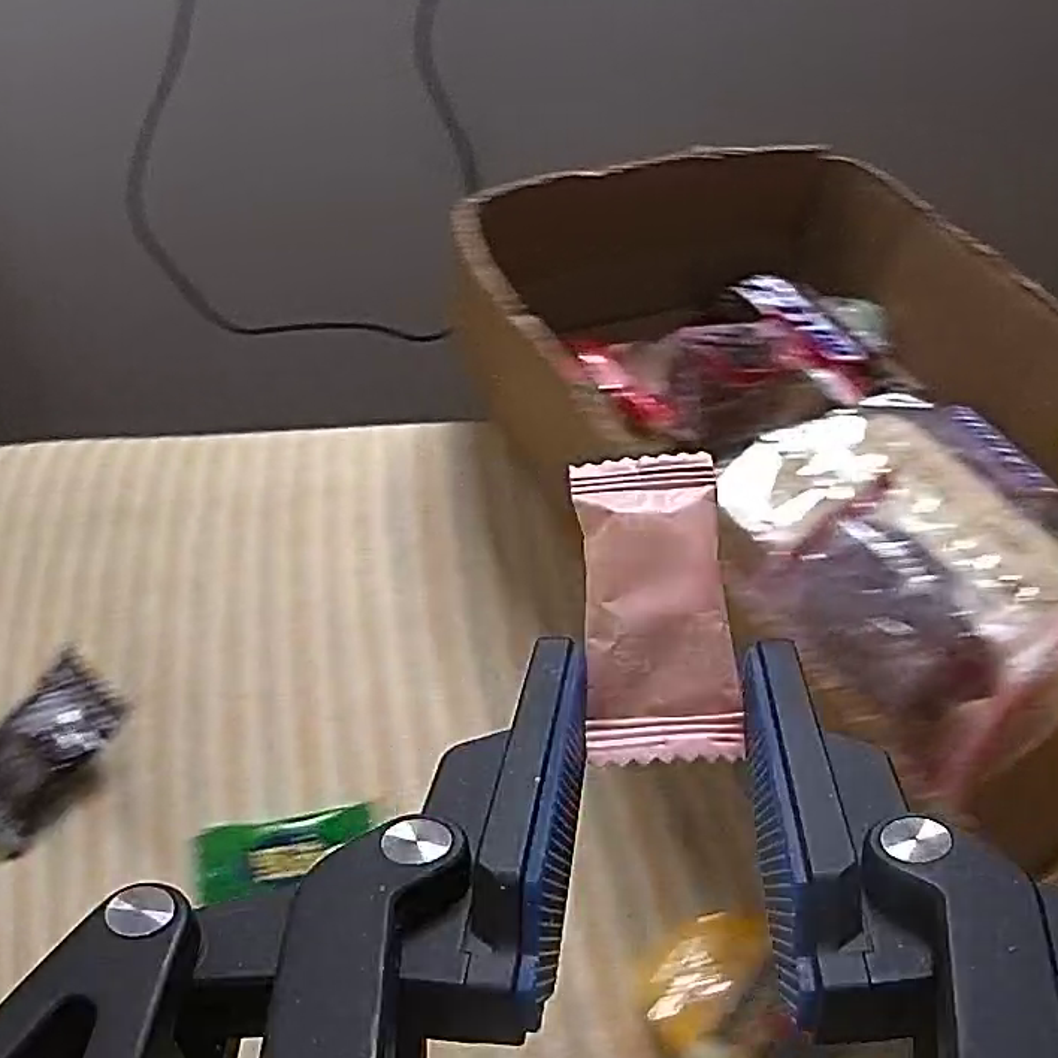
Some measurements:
The width of the pink sachet near 662,680 is 1.9 centimeters.
Depth-wise, of the pink sachet near 662,680 and the green packet near 254,857, the nearer is the pink sachet.
From the viewpoint of this photo, the striped cloth near 387,586 is 23.9 centimeters away.
